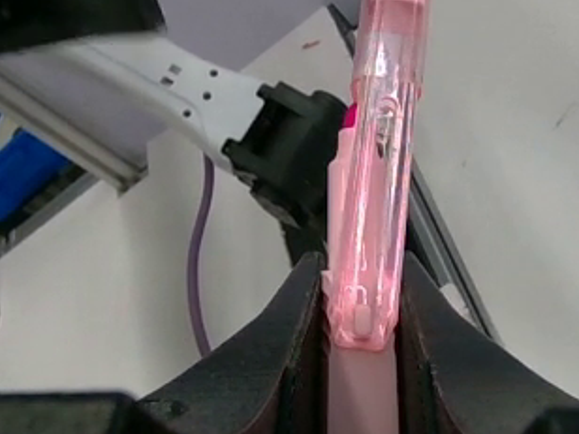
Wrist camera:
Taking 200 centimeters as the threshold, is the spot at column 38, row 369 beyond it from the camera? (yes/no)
No.
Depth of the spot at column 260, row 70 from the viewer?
80.6 centimeters.
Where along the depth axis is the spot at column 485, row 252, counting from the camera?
52.7 centimeters.
